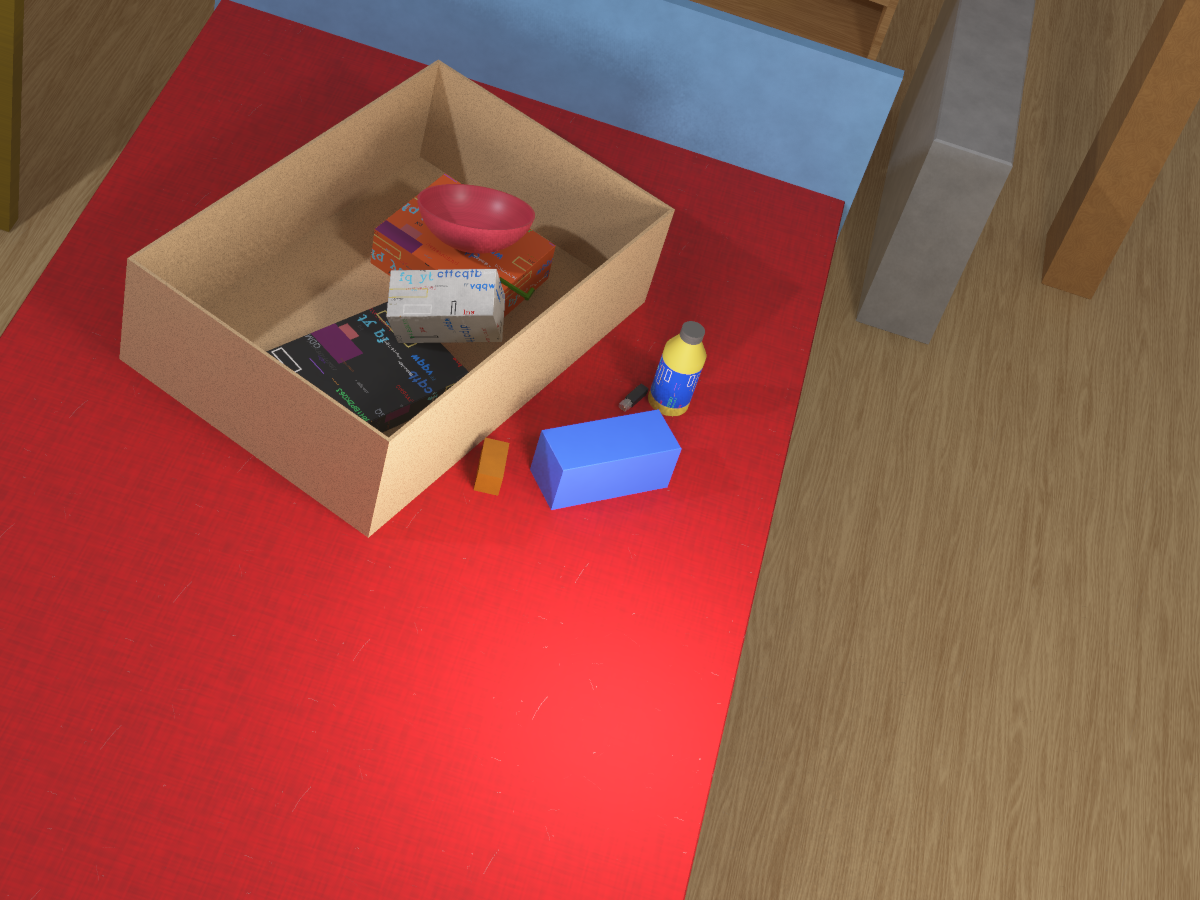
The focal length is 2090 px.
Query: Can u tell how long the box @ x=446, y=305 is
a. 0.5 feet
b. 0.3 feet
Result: a.
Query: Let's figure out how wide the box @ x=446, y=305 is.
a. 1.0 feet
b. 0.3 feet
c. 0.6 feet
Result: b.
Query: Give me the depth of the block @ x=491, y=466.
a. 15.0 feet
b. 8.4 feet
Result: b.
